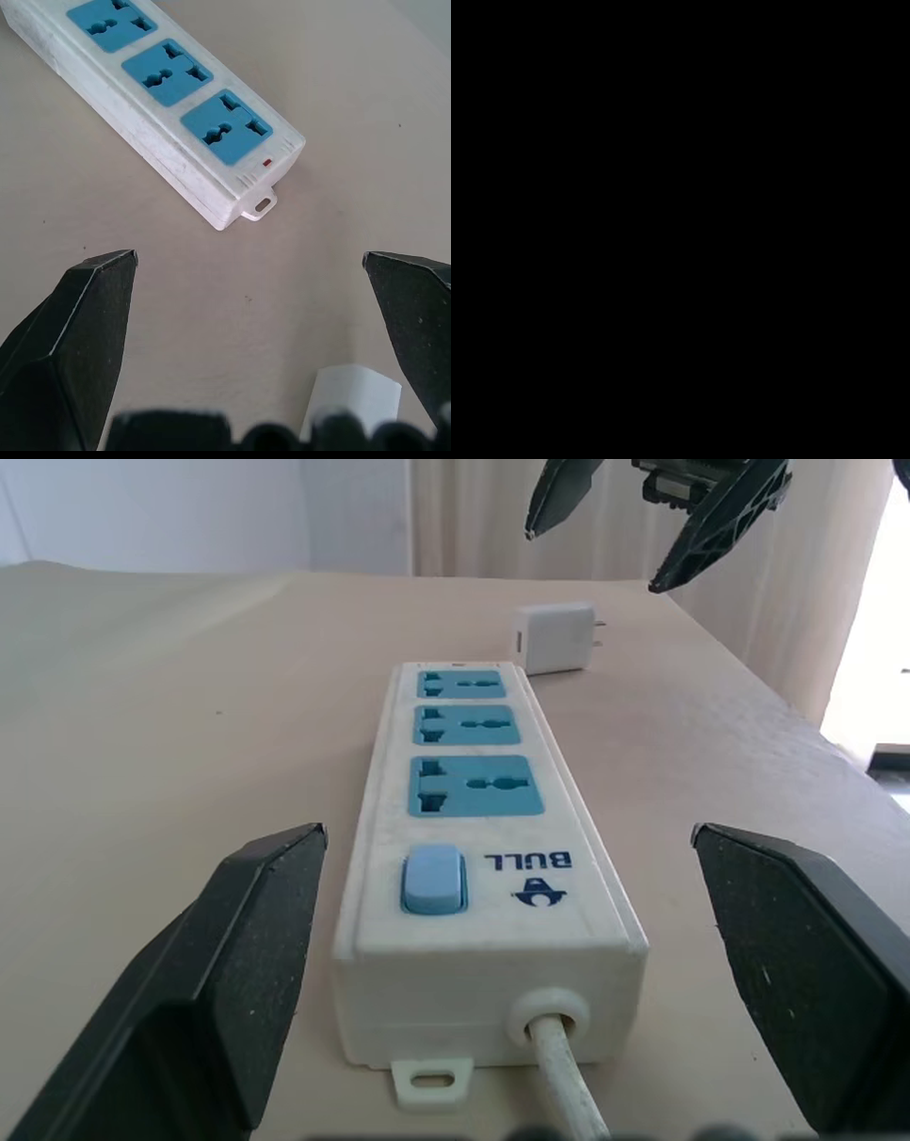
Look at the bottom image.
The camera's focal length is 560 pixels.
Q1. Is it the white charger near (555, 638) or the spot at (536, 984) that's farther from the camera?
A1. the white charger near (555, 638)

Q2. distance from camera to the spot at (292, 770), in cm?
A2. 22.7 cm

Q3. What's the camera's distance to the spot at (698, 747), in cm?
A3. 24.9 cm

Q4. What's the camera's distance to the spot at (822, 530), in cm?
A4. 102.4 cm

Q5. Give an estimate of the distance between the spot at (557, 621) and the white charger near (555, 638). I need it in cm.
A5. 1.0 cm

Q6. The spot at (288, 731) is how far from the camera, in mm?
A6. 261 mm

